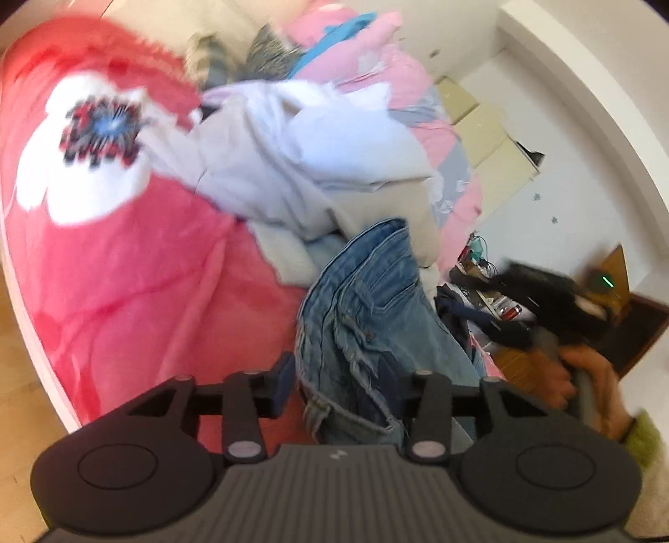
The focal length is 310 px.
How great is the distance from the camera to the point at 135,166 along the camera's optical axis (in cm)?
20.0

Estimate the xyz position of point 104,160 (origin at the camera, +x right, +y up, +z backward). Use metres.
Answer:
(-0.180, 0.097, -0.179)

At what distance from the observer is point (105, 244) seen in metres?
0.152

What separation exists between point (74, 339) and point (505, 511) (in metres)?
0.205

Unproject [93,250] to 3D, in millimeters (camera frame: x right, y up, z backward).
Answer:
(-147, 21, -147)

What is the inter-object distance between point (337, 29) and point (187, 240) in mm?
767

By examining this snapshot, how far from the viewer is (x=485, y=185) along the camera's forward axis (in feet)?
6.916

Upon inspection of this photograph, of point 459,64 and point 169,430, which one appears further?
point 459,64

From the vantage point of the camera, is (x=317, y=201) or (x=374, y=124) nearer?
(x=317, y=201)

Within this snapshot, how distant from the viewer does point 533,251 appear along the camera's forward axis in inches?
95.39

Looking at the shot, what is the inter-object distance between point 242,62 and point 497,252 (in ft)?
8.305

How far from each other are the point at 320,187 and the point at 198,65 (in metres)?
0.514

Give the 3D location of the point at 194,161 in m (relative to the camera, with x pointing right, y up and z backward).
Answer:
(-0.129, 0.112, -0.248)

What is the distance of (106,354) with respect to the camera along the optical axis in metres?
0.132

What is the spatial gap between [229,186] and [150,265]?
126 mm

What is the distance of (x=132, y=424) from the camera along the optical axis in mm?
60

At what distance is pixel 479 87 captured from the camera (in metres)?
2.329

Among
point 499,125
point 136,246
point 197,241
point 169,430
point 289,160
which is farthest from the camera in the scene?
point 499,125

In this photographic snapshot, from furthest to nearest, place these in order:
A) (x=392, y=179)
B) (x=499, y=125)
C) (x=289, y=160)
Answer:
(x=499, y=125), (x=392, y=179), (x=289, y=160)

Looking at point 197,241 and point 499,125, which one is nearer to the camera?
point 197,241

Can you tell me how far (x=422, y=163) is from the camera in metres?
0.414

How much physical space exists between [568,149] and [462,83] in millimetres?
1204

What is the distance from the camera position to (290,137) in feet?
0.974
